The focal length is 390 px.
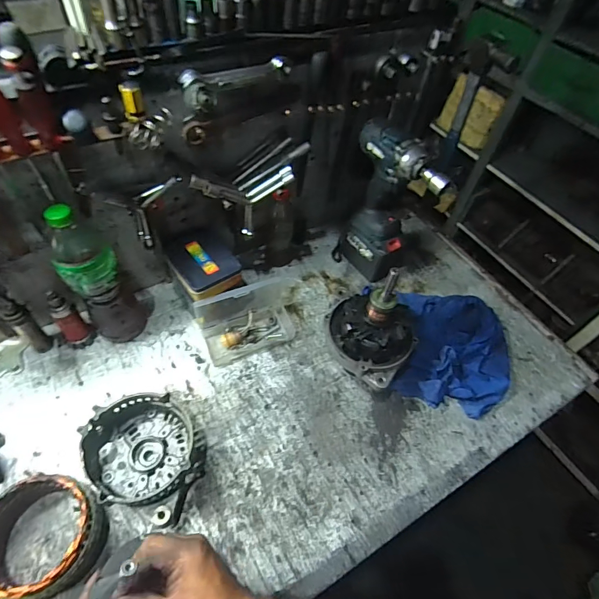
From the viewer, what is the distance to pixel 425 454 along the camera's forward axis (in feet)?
2.082

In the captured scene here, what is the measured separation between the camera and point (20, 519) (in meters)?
0.535

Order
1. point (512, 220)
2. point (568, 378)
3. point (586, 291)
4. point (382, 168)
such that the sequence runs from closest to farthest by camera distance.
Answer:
point (382, 168), point (568, 378), point (586, 291), point (512, 220)

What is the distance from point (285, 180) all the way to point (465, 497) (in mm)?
1838

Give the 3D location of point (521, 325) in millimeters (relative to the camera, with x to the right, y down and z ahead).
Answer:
(456, 53, 811)

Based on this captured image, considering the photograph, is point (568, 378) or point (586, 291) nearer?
point (568, 378)

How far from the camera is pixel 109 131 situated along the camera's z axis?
1.597 ft

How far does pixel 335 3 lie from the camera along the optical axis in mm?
550

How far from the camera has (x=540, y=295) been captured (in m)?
1.519

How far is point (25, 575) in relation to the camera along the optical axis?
0.506 metres

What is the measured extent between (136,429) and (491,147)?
1.423 meters

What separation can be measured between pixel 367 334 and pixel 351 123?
0.385 meters

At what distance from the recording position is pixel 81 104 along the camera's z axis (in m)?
0.467

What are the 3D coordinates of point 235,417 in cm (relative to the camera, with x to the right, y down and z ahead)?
(-10.5, 19.2, 64.3)

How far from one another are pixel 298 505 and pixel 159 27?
2.147ft

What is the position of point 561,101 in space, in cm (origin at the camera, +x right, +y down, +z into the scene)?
(73.7, -55.7, 110.9)

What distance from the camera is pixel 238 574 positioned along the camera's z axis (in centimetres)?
52.3

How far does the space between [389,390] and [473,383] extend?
15.0 cm

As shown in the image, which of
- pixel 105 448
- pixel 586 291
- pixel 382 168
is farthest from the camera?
pixel 586 291

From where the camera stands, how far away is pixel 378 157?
2.138ft

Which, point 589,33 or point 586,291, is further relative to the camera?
point 586,291

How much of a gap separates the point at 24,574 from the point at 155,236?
0.507 m

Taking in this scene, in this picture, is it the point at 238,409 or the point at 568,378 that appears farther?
the point at 568,378
